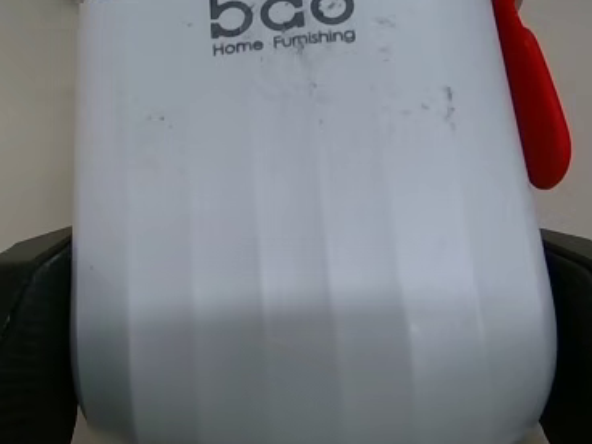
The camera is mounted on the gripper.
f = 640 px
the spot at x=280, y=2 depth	8.6 cm.
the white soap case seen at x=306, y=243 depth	7.4 cm.
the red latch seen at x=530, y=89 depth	10.1 cm.
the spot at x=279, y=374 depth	7.1 cm.
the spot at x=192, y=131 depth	8.0 cm.
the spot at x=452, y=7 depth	8.6 cm.
